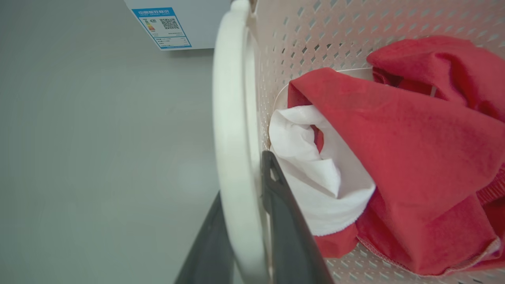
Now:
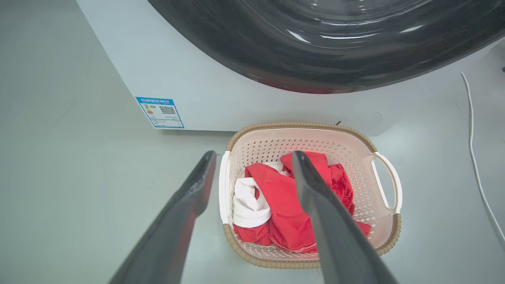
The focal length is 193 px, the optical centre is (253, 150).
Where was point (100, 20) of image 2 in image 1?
out of view
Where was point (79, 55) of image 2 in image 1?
out of view
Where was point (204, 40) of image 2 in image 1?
out of view
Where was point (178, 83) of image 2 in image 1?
out of view
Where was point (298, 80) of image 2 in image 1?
out of view
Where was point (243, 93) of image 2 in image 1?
out of view
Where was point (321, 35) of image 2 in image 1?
out of view
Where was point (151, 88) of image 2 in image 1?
out of view
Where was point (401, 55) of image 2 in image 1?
out of view
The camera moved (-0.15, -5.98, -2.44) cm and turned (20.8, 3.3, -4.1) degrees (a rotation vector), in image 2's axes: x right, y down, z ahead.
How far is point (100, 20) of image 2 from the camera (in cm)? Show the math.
In image 1: out of view, so can't triangulate
Estimated depth ≈ 23.3 cm
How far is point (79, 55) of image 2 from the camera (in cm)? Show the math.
In image 1: out of view, so can't triangulate
Estimated depth ≈ 56.7 cm
